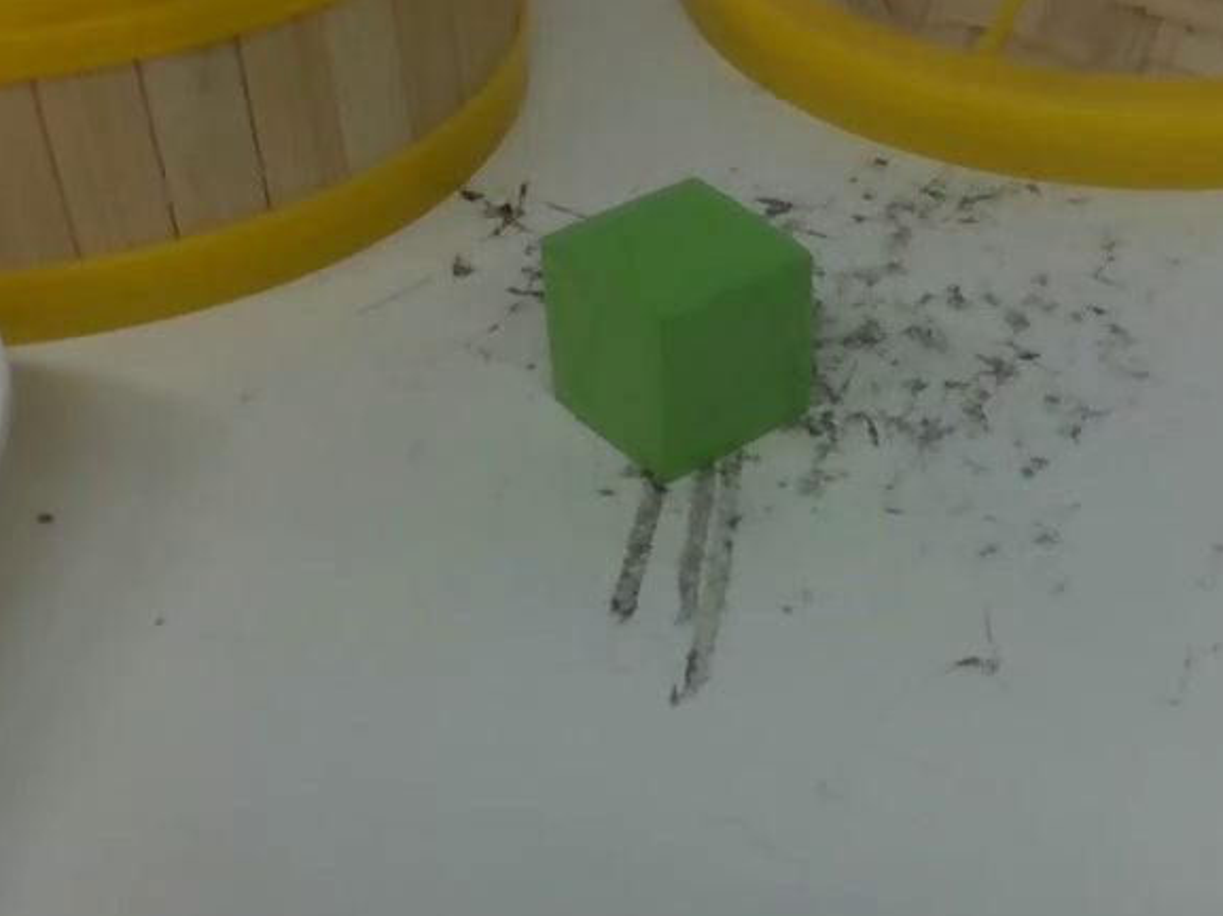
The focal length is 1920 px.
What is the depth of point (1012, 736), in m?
0.296
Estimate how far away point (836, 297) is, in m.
0.385
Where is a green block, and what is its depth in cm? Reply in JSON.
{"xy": [677, 278], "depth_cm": 32.4}
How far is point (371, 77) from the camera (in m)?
0.375
